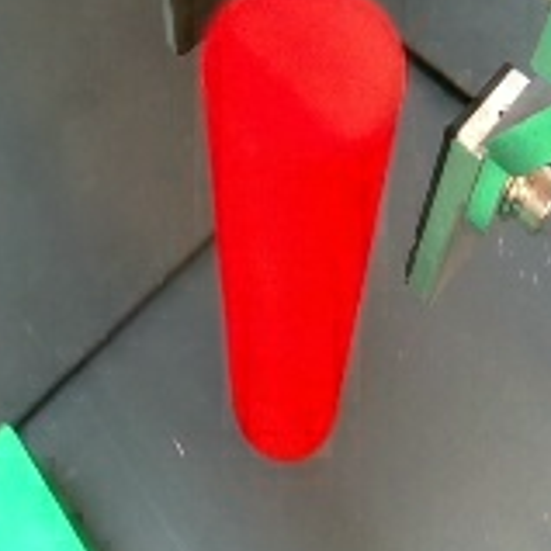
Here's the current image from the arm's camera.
Point column 95, row 88 closer than 30 cm to the lens?
=> yes
Verify: point column 369, row 441 has smaller depth from the camera than point column 473, row 71.
=> yes
how far point column 95, row 88 from point column 528, row 29
Give it in cm.
=> 24.3
What's the camera's distance to point column 462, row 337, in cm?
=> 27.0
What's the z-distance of point column 282, row 185 from the camera, in cm?
=> 12.4
depth from camera for point column 528, row 29
Give it in cm.
=> 31.0
i need the depth for point column 317, row 324
Give it in cm.
=> 16.4
